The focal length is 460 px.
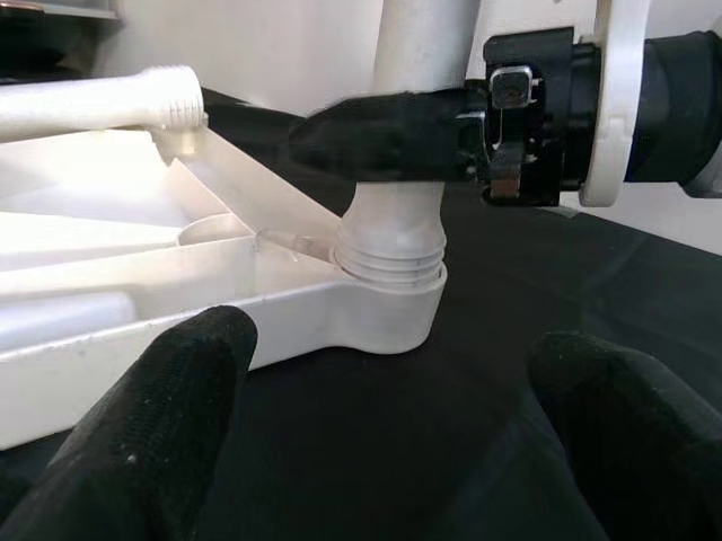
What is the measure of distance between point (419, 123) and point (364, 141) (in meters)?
0.02

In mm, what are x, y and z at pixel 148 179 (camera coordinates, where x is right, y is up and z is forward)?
(-159, 72, 338)

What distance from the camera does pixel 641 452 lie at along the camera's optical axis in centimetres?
6.8

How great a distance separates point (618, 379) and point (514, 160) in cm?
8.7

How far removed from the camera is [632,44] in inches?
5.00

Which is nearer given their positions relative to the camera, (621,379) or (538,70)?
(621,379)

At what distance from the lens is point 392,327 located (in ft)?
0.71

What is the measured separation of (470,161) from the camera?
0.460 feet

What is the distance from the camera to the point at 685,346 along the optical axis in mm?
272

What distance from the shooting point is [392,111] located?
0.14 m

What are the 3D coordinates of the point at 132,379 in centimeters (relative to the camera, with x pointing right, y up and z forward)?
(-3.4, -1.5, 6.8)

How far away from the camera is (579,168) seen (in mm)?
144

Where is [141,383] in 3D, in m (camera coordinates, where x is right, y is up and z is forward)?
(-0.032, -0.015, 0.066)

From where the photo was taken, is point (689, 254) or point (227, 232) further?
point (689, 254)

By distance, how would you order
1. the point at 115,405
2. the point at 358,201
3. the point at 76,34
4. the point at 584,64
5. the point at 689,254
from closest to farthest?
the point at 115,405 < the point at 584,64 < the point at 358,201 < the point at 689,254 < the point at 76,34

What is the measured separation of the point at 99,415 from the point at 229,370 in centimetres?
2.4

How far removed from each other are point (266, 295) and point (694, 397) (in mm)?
145

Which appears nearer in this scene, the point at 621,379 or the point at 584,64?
the point at 621,379

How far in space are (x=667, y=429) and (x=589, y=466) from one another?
0.02m

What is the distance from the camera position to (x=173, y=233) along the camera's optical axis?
22.2cm

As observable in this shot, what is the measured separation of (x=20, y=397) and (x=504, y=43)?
0.596 feet

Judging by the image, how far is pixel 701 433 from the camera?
0.201 feet

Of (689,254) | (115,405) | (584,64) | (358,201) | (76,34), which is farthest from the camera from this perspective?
(76,34)
